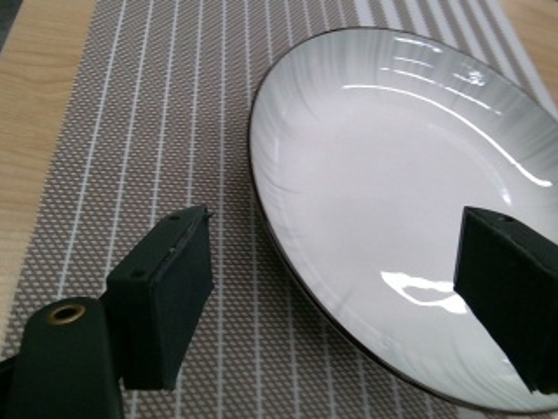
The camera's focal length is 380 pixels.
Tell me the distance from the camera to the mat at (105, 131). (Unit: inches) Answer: It's about 6.2 in away.
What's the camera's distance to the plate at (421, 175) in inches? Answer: Estimated at 7.4 in.
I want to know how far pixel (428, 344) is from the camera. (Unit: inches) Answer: About 5.4 in.
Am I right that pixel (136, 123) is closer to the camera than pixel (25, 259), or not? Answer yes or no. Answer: No
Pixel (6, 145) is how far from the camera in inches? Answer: That's 5.7 in.
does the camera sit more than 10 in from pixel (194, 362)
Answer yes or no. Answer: No
